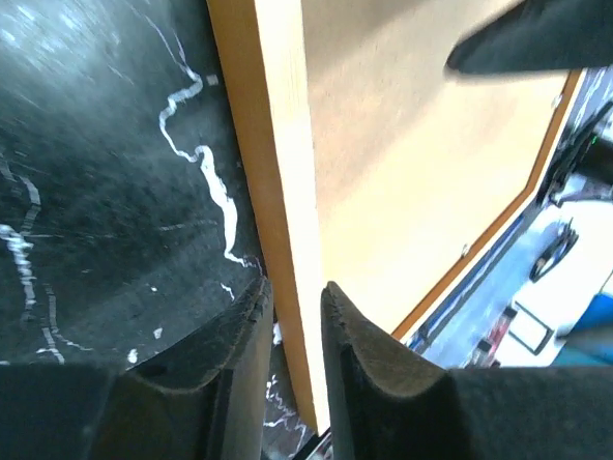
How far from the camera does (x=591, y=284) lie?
2446mm

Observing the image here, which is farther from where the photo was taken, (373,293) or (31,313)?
(373,293)

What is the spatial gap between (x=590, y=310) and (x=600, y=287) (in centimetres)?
16.5

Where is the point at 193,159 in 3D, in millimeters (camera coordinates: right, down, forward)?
(-35, -22, 139)

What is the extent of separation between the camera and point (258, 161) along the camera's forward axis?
0.481 feet

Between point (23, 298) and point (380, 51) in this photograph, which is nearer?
point (23, 298)

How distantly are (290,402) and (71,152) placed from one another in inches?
9.61

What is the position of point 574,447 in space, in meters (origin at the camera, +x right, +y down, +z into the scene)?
(0.018, 0.015, 0.030)

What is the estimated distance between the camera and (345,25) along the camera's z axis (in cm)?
15.2

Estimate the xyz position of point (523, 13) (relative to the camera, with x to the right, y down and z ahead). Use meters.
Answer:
(0.063, -0.063, 0.131)

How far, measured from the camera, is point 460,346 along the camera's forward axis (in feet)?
2.53

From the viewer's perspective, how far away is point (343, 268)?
0.795ft

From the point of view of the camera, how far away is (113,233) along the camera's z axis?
5.12 inches

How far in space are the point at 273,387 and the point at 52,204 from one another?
0.19 meters

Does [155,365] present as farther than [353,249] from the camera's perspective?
No

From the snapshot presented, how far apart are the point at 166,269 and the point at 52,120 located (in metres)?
0.07

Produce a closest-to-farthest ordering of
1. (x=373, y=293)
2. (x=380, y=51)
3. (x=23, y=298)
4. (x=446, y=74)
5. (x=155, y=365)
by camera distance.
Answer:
(x=155, y=365) < (x=23, y=298) < (x=380, y=51) < (x=446, y=74) < (x=373, y=293)

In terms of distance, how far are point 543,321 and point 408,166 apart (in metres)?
2.43

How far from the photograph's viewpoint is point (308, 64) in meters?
0.15

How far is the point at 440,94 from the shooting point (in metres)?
0.23

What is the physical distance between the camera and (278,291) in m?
0.20

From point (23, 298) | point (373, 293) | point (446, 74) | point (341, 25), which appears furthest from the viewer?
point (373, 293)

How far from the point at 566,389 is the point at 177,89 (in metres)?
0.12
